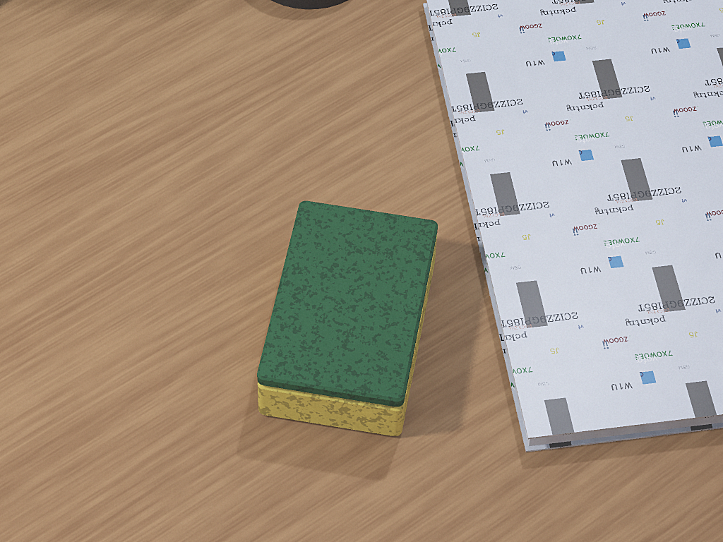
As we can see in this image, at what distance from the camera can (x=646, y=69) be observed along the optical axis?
911 millimetres

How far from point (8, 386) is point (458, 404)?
18.3 centimetres

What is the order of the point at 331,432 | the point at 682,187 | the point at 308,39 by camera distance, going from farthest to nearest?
the point at 308,39
the point at 682,187
the point at 331,432

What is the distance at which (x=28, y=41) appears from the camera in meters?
0.929

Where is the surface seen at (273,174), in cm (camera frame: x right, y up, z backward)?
(-3.9, 4.2, -88.6)

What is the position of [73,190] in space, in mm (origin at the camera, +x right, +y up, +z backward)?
(-125, 35, -879)

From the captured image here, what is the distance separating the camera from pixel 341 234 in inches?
32.72

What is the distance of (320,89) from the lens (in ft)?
3.003

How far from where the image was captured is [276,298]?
2.667 ft

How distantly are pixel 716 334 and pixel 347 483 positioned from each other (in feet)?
0.541

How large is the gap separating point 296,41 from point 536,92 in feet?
0.379

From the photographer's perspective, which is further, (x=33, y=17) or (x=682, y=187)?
(x=33, y=17)

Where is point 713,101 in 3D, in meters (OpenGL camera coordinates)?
(0.157, 0.076, -0.900)

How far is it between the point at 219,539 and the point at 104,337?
0.350 feet

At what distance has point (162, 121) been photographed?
0.903 m

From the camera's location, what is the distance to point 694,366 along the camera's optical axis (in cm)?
81.8

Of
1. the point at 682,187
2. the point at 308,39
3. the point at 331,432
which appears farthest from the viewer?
the point at 308,39

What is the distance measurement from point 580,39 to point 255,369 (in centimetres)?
22.5

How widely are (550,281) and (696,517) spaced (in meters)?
0.118

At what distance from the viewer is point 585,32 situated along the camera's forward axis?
0.924 metres

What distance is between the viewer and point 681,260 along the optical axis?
84.9 centimetres

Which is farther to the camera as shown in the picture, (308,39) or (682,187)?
(308,39)
